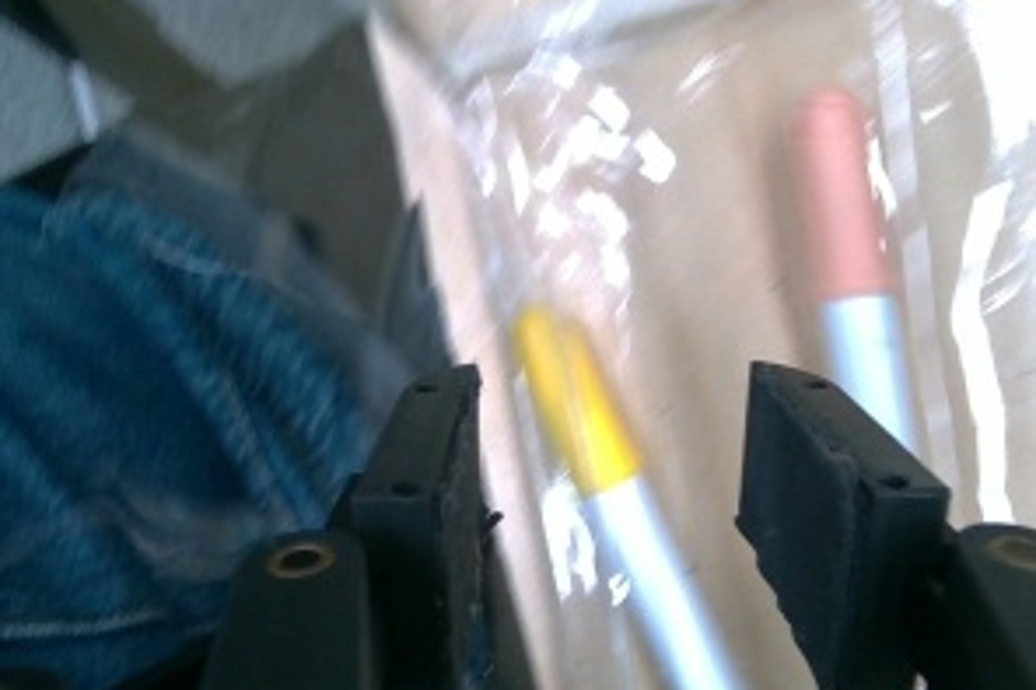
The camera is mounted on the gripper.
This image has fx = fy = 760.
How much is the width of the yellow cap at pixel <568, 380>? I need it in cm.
1.7 cm

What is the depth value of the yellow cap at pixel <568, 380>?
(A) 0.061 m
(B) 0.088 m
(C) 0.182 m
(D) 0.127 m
C

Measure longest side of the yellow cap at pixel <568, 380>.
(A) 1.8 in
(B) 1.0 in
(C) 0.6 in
A

